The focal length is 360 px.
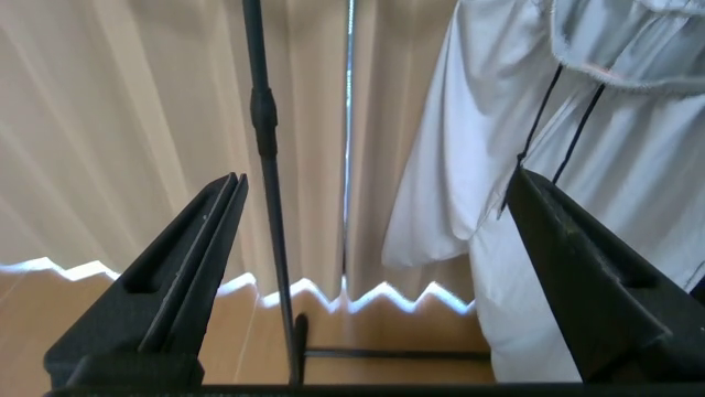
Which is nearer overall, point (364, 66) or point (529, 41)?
point (529, 41)

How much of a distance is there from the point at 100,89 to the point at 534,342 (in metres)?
1.00

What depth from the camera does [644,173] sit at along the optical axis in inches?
14.76

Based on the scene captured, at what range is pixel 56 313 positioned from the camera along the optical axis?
3.708ft

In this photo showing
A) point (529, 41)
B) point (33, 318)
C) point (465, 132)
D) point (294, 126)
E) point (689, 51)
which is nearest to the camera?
point (689, 51)

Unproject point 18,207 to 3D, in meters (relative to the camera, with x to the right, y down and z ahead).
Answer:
(-0.966, 0.027, 1.036)

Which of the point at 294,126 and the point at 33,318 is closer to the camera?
the point at 294,126

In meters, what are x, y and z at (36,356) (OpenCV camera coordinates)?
(-0.915, 0.463, 1.041)

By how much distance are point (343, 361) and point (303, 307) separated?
21.6 centimetres

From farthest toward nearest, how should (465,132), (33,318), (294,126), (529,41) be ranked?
(33,318), (294,126), (465,132), (529,41)

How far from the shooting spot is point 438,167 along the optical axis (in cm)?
65.7

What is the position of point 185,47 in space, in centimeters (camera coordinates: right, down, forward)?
(-31.5, -28.9, 68.4)

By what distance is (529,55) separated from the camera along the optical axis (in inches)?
17.28

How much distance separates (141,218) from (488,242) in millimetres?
926

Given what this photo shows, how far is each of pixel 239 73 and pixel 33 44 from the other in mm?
400

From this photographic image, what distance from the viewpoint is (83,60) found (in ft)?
2.35

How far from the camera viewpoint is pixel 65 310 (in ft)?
3.74

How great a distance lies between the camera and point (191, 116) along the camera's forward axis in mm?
776

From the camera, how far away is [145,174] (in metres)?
0.94

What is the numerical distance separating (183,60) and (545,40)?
628 millimetres

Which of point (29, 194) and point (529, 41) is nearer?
point (529, 41)

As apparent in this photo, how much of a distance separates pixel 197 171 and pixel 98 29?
33.9cm

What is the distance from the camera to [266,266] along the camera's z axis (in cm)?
107.7
